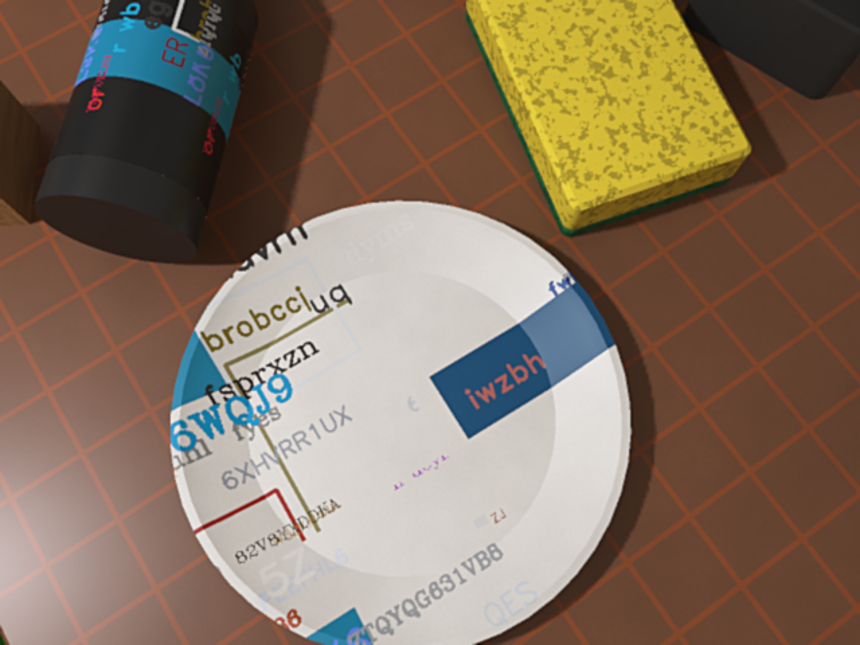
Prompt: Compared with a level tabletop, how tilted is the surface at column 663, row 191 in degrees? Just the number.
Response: 90

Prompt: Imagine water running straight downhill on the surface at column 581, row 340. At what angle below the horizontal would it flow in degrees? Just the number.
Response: 27

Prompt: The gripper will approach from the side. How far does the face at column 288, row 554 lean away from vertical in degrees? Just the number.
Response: 66

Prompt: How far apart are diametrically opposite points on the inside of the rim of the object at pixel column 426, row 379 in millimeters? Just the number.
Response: 153

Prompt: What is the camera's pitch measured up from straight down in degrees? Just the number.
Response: 17

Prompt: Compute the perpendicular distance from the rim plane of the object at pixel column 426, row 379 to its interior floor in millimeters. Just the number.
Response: 10

